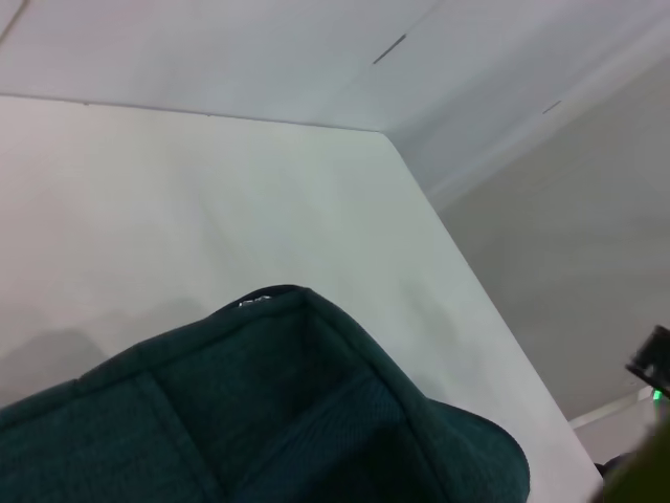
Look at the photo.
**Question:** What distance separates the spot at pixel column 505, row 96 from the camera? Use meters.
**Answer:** ~1.012 meters

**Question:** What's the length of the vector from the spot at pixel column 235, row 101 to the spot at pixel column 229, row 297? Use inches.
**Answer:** ~8.0 inches

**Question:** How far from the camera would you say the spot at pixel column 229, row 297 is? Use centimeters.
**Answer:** ~48.6 centimeters

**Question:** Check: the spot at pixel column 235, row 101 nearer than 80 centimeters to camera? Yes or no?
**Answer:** yes

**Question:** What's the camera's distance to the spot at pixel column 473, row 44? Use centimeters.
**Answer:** ~75.4 centimeters

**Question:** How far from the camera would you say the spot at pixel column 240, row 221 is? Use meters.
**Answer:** ~0.547 meters

